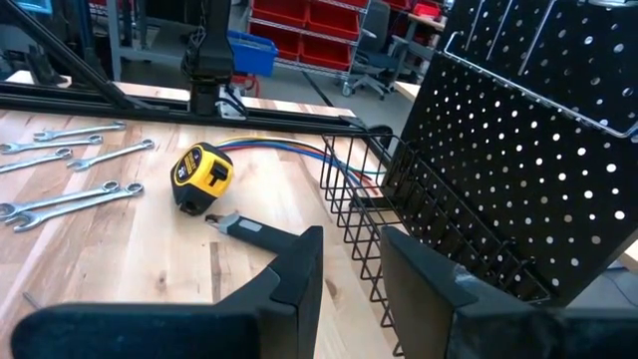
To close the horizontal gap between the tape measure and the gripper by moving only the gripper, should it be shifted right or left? left
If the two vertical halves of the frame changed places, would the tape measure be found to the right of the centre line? yes
